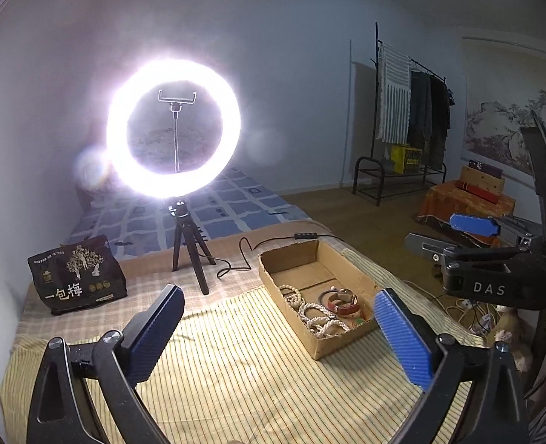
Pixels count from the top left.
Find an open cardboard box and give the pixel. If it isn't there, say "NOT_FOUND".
(337, 265)
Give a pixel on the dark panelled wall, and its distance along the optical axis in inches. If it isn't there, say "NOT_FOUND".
NOT_FOUND
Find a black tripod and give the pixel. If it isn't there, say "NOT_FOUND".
(189, 241)
